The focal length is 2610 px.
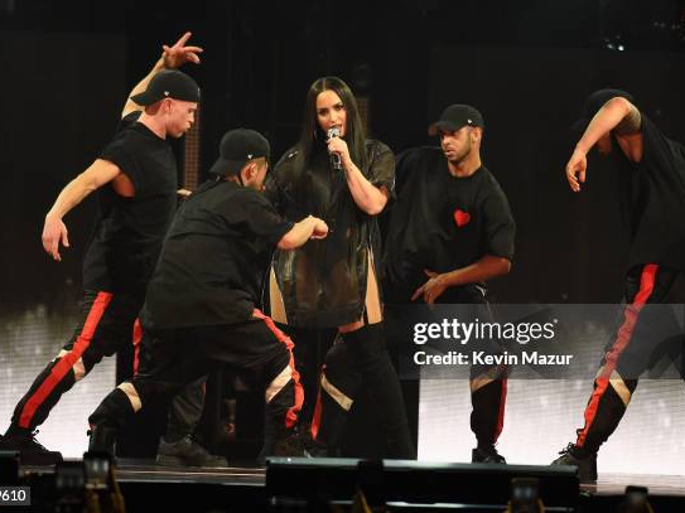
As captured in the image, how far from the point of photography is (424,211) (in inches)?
620

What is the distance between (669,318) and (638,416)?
65 cm

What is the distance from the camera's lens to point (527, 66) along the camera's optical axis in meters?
15.8

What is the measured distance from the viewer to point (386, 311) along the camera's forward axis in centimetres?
1564

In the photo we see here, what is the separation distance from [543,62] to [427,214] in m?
1.17

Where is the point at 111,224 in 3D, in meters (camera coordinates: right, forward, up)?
(-1.38, 15.56, 0.19)

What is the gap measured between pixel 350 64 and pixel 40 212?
2086 millimetres

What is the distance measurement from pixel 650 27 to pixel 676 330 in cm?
188

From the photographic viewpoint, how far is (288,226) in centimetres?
1512

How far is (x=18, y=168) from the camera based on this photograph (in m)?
15.9

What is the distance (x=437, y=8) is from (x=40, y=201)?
268cm

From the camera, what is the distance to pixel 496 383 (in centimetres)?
1565

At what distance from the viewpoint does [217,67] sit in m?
15.9

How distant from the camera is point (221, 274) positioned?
49.8 ft

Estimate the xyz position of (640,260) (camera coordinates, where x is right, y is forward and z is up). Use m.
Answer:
(1.79, 15.66, -0.02)

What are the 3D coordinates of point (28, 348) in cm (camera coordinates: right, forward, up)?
(-191, 1583, -56)

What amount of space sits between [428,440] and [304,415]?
0.77 meters

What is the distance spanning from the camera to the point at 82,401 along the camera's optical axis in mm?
15734
